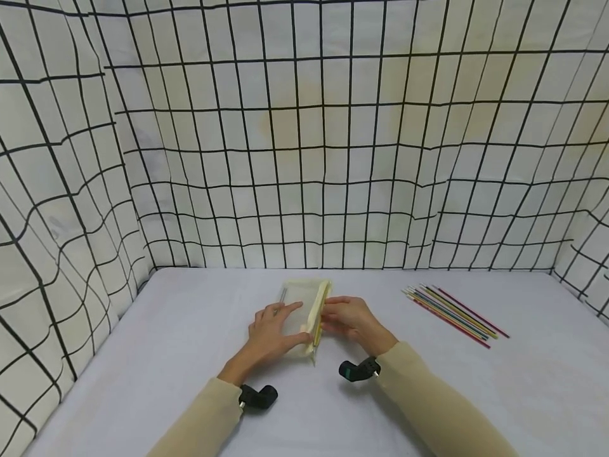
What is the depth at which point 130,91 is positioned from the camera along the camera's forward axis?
0.591 metres

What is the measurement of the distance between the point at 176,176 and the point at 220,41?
308mm

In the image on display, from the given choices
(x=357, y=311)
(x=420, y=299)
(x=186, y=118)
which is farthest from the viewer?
(x=420, y=299)

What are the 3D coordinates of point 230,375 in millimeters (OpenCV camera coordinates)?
(-110, 243, 459)

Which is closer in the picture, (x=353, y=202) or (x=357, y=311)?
(x=357, y=311)

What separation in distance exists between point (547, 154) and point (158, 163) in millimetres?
797

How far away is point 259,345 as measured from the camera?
0.502 meters

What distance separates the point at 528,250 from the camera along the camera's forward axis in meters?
0.734

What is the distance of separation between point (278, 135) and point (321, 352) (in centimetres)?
46.4

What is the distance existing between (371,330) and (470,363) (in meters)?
0.214

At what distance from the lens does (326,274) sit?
2.540 feet

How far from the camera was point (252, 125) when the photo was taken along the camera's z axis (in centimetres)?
59.2

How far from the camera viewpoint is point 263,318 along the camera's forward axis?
59.5 cm

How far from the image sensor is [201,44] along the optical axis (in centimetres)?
52.7

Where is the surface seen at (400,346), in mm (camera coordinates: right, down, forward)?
(146, 199, 472)

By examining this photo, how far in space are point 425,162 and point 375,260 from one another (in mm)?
290

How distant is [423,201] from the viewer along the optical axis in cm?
66.8

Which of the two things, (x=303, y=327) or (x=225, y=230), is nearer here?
(x=303, y=327)

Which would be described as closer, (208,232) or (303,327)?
(303,327)

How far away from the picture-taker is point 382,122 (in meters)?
0.601

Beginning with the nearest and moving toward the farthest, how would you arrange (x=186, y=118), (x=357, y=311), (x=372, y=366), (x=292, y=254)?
(x=372, y=366) < (x=357, y=311) < (x=186, y=118) < (x=292, y=254)

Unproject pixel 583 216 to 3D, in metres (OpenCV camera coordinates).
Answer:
(0.629, -0.029, 0.700)

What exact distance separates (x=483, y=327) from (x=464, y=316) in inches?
1.52
